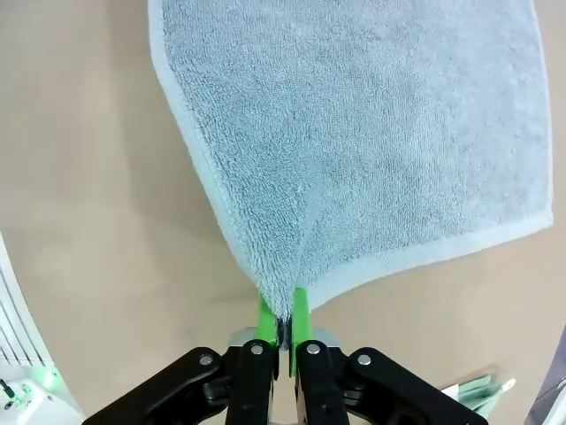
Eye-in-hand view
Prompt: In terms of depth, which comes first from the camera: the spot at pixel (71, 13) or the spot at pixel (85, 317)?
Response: the spot at pixel (71, 13)

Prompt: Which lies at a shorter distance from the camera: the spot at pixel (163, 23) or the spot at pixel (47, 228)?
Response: the spot at pixel (163, 23)

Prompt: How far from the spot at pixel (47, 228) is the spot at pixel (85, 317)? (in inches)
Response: 2.9 in

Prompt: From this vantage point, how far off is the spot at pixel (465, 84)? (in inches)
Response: 7.8 in

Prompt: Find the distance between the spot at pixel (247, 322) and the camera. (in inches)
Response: 8.8 in

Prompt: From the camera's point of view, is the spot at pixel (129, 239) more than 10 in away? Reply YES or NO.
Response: NO

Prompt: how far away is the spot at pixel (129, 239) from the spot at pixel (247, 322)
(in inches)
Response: 4.0 in

